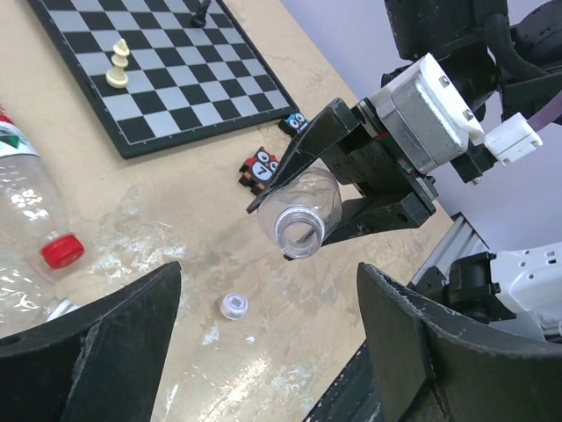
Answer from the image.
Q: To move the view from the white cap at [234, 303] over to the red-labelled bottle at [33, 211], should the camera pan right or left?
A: left
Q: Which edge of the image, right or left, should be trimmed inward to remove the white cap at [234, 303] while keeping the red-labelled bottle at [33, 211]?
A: right
